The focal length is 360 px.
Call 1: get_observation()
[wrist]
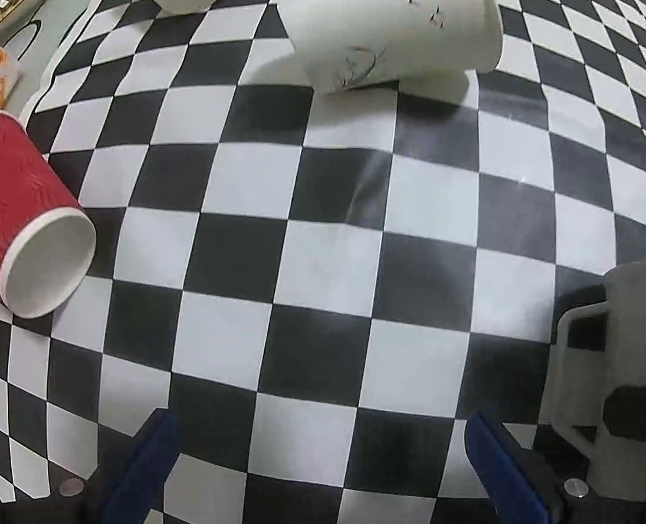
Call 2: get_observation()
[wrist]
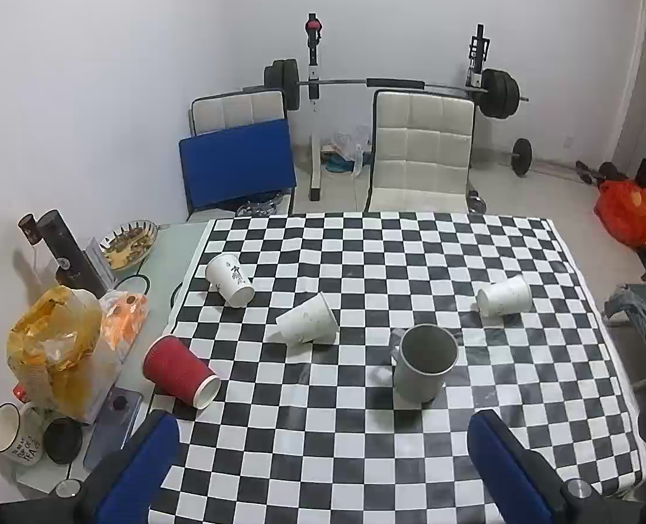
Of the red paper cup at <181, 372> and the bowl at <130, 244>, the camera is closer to the red paper cup.
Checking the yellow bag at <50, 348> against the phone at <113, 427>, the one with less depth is the yellow bag.
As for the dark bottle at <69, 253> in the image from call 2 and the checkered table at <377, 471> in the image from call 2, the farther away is the dark bottle.
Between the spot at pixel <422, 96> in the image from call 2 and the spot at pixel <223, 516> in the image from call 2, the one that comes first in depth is the spot at pixel <223, 516> in the image from call 2.
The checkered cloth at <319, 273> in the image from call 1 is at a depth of 17 cm.
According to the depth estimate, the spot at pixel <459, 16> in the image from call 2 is 185 cm from the camera.
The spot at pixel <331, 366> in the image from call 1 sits 16 cm from the camera.
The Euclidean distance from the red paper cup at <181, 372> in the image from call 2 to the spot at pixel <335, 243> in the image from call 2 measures 44 cm.
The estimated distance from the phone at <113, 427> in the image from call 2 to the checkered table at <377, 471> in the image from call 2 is 44 cm.
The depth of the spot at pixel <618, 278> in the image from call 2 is 168 cm.
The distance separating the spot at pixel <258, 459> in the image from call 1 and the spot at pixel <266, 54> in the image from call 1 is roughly 23 cm.
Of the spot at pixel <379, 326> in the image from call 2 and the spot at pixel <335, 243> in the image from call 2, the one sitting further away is the spot at pixel <335, 243> in the image from call 2.
